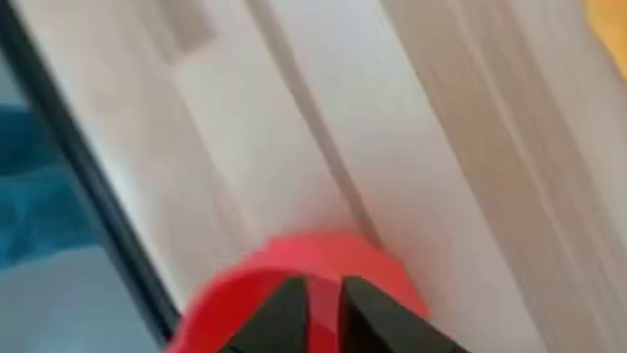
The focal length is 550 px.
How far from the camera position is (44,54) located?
253mm

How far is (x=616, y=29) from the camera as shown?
0.177m

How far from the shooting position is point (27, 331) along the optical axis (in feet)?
4.154

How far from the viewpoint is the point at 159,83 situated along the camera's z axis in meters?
0.237

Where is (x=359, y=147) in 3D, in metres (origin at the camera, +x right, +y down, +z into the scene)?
(0.017, -0.011, 0.213)

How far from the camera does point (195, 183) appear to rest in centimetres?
24.2

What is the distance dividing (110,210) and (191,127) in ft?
0.210

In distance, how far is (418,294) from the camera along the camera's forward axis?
8.56 inches

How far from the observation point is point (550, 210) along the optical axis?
0.195 metres

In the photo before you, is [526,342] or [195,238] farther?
[195,238]

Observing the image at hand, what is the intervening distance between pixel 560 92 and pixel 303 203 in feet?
0.333

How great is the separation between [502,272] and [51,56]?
0.718 ft

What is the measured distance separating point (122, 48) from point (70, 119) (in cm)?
4.7

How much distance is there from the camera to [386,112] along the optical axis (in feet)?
0.677

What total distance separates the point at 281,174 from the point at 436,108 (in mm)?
67

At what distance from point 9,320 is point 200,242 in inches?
50.24

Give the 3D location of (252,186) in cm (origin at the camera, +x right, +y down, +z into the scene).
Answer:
(-2.6, 0.4, 23.3)

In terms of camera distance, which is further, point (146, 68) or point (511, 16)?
point (146, 68)

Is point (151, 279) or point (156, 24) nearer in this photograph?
point (156, 24)

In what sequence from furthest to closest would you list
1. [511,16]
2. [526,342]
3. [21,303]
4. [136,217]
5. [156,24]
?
[21,303] → [136,217] → [156,24] → [526,342] → [511,16]

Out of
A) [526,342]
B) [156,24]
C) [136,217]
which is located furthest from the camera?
[136,217]

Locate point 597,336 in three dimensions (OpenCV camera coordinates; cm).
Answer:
(10.1, 5.8, 20.0)

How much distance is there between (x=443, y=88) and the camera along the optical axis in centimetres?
19.8
